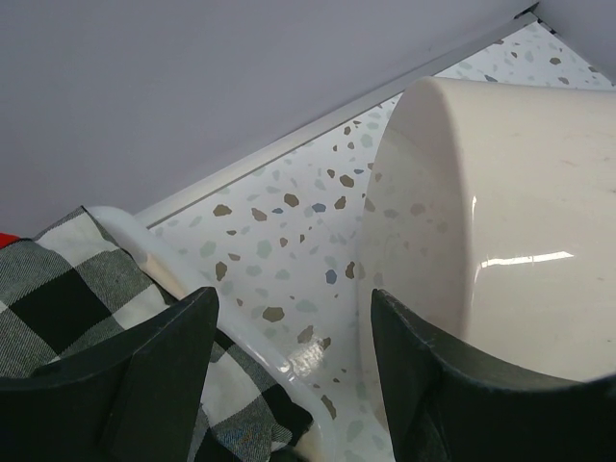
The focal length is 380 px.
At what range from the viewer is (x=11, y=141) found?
273 mm

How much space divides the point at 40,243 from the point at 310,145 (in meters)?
0.298

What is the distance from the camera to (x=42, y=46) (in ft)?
0.773

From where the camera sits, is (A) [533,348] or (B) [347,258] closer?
(A) [533,348]

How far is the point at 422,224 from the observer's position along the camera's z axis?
19.7cm

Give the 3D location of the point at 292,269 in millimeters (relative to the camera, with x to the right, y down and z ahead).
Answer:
(-23, 37, 394)

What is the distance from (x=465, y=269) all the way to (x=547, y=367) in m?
0.055

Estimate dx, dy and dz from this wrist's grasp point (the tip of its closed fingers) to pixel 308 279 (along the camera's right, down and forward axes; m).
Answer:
(0.002, 0.023, 0.243)

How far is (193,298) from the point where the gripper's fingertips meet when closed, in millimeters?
39

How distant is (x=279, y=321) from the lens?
37.1cm

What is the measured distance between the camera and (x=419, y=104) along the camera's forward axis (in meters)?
0.214

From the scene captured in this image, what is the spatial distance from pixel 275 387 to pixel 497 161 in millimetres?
184

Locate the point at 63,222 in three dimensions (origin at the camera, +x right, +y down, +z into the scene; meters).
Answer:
(-0.182, -0.008, 0.269)

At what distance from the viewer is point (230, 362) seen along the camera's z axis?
0.248m

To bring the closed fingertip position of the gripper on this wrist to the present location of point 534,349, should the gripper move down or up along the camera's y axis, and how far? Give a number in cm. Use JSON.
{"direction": "down", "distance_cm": 2.4}

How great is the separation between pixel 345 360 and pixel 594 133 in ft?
0.898

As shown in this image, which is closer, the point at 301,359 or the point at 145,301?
the point at 145,301

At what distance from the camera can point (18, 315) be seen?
0.219 metres

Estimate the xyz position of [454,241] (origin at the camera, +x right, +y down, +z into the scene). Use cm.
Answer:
(6.1, 0.3, 16.2)

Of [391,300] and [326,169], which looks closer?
[391,300]

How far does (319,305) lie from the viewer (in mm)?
382

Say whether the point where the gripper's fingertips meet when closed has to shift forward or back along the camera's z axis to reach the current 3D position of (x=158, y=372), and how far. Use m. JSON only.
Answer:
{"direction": "back", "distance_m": 0.058}

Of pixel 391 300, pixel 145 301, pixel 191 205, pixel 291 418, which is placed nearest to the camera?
pixel 391 300

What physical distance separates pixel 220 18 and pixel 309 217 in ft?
0.684

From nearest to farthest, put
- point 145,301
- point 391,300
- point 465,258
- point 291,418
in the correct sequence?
point 391,300, point 465,258, point 291,418, point 145,301

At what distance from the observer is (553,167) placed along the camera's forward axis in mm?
162

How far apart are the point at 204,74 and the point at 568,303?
1.046 feet
